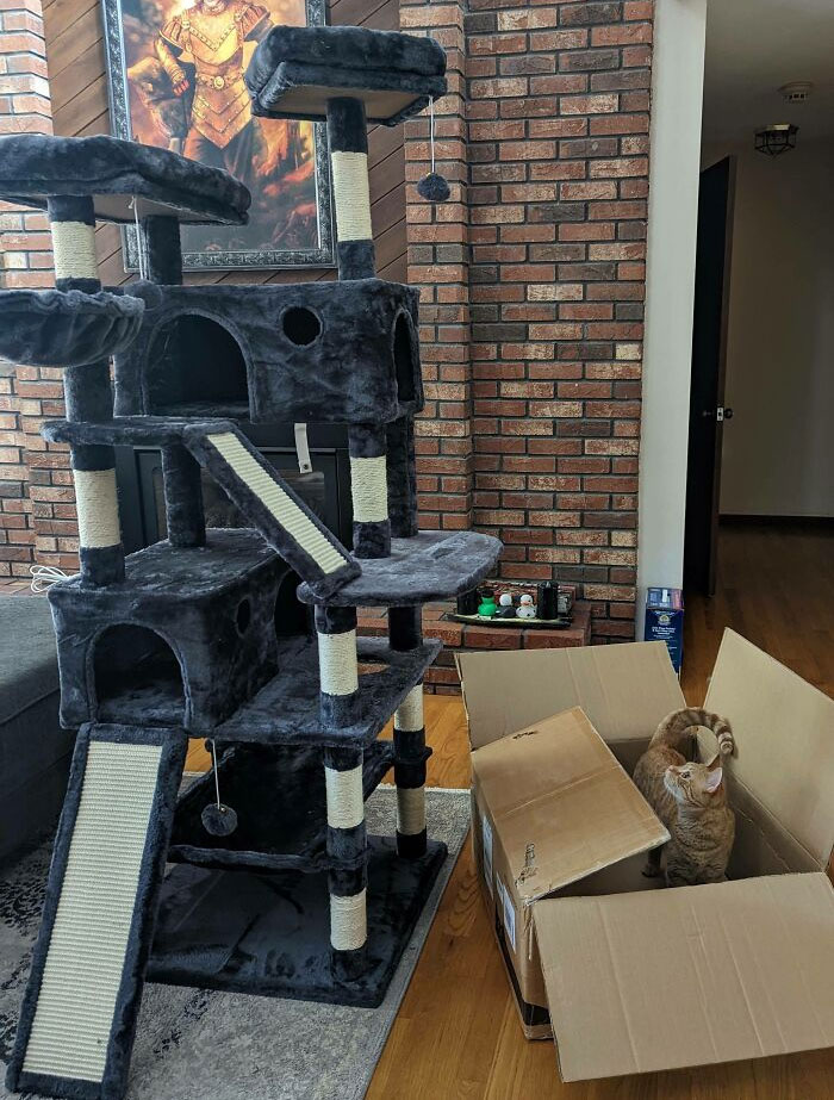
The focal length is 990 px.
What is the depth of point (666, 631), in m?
3.342
